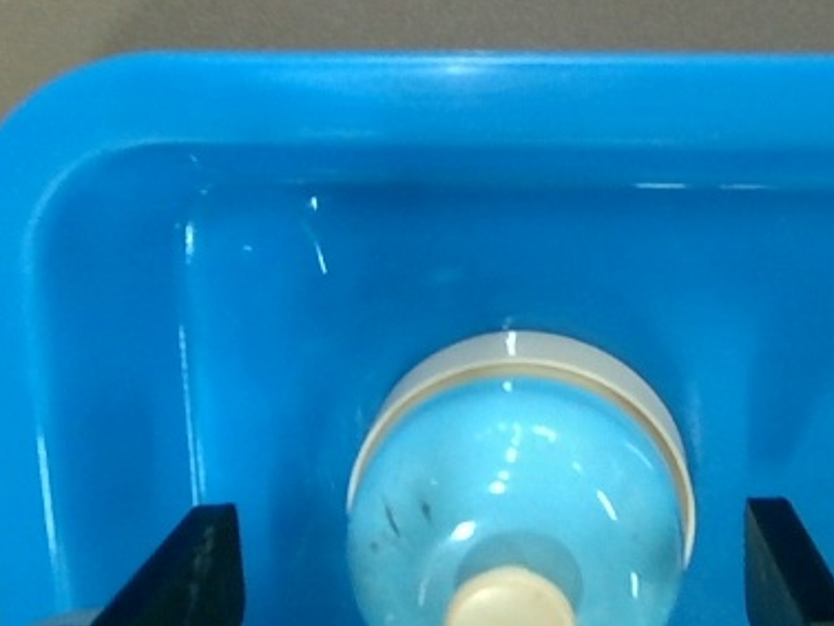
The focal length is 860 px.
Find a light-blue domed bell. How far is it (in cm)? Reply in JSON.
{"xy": [518, 523], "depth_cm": 13.3}
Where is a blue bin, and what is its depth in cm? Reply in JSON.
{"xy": [498, 124], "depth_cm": 13.0}
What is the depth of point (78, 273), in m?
0.140
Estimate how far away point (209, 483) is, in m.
0.170
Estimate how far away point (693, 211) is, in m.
0.159
